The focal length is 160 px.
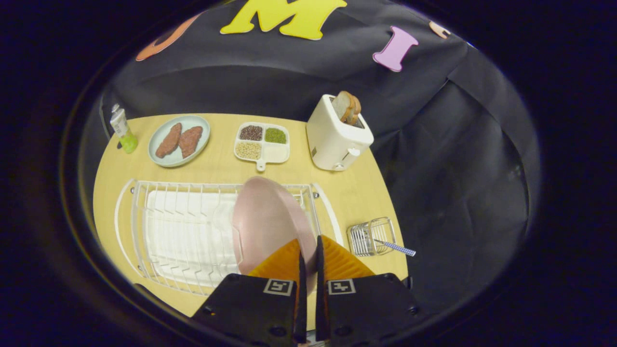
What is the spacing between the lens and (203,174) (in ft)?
1.091

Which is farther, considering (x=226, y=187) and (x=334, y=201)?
(x=334, y=201)

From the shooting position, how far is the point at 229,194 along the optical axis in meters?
0.333

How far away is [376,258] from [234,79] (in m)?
0.833

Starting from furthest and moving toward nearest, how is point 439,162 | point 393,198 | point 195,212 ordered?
point 393,198, point 439,162, point 195,212

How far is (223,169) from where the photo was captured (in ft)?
1.207

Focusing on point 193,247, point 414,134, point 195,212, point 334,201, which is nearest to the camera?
point 193,247

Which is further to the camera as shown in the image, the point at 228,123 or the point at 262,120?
the point at 262,120

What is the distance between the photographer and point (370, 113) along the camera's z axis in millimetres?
694

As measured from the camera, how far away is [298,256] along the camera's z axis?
4.12 inches

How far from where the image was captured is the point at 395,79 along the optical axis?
0.484 meters

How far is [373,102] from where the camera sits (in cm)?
61.9

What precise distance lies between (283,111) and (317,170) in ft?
1.103

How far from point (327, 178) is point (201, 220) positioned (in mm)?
386

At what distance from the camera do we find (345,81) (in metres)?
0.493

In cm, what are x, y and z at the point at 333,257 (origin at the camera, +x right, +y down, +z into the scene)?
(1.6, 7.0, 10.4)

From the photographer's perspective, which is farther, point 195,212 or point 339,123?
point 339,123

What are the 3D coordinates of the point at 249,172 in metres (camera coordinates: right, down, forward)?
(-0.172, -0.017, 0.397)

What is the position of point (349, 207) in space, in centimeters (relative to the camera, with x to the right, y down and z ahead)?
(11.0, 10.5, 45.5)

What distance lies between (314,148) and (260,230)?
0.331 m

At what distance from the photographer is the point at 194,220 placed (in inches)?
10.14

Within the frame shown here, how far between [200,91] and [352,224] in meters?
0.742

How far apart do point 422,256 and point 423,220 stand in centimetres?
28.5
